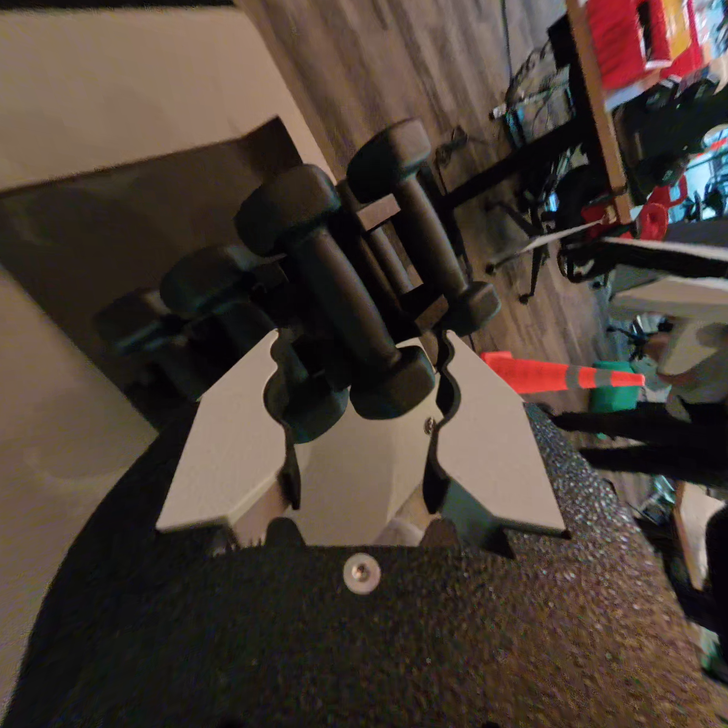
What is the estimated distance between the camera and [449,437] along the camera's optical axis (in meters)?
0.080

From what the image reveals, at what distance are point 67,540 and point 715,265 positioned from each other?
589 mm

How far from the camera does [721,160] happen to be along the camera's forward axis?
4406 millimetres

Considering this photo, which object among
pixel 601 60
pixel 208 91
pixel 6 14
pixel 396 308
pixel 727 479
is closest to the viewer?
pixel 396 308

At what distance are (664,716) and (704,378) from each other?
0.889 feet

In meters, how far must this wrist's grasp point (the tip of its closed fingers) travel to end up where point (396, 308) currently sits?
0.067

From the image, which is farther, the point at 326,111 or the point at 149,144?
the point at 326,111

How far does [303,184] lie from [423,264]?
0.097 metres

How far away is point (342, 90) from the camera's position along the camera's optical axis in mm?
1341

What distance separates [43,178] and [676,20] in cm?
209.8

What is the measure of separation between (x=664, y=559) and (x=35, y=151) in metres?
3.532

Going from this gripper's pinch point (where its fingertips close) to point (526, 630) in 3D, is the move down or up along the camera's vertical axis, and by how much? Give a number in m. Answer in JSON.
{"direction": "down", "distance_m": 0.053}

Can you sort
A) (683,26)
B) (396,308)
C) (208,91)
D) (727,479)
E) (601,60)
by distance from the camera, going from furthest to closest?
(727,479) > (683,26) > (601,60) > (208,91) > (396,308)

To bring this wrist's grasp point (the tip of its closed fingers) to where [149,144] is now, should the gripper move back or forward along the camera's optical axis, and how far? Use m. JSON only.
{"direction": "forward", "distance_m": 0.199}

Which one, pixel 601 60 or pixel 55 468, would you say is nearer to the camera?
pixel 55 468

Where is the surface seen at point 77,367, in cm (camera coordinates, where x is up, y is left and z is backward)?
(-0.4, 29.1, -31.0)

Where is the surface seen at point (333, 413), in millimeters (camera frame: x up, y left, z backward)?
(-37, 23, -231)

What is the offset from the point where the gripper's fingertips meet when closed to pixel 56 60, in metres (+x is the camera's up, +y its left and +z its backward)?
(0.293, 0.311, -0.157)

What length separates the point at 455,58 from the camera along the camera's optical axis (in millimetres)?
1798

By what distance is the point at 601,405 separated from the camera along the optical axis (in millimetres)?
2567

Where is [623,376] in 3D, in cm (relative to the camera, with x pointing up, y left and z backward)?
(-5.7, -117.1, -138.0)

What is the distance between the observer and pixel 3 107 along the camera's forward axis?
11.31 inches

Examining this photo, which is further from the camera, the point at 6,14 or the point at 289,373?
the point at 6,14

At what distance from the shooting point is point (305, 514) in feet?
1.442

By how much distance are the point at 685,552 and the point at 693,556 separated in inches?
3.03

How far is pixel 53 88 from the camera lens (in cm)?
30.8

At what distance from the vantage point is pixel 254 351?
0.119 metres
